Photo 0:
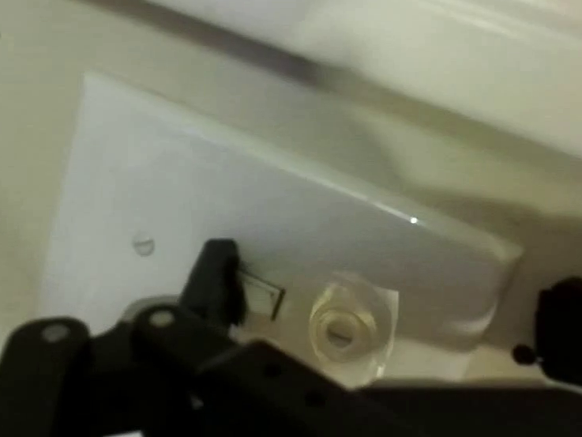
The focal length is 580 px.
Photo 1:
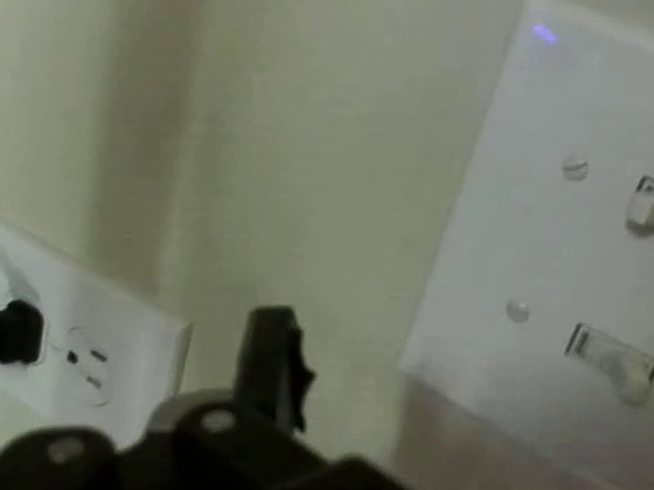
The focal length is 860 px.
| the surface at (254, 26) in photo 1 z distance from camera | 28.3 cm |
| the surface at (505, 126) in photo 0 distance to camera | 12.1 cm |
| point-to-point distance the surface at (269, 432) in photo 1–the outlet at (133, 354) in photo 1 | 24.2 cm |
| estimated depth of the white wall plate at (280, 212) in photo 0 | 15.0 cm |
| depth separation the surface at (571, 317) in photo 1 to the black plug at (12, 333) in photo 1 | 11.9 cm |
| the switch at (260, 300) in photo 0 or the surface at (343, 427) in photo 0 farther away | the switch at (260, 300) in photo 0 |
